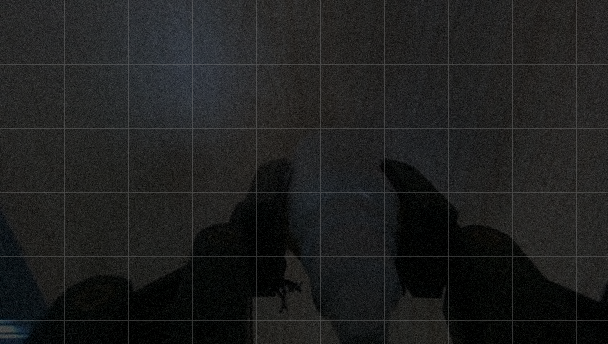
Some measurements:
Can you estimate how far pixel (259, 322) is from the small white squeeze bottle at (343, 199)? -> 15 cm
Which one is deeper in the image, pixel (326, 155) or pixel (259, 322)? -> Pixel (259, 322)
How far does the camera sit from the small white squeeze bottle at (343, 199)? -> 8 cm
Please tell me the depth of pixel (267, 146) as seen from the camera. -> 14 cm
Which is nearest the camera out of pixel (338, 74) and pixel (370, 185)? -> Pixel (370, 185)
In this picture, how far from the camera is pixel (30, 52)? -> 12 cm
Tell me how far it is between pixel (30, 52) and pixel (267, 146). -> 10 cm
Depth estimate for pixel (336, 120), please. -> 14 cm
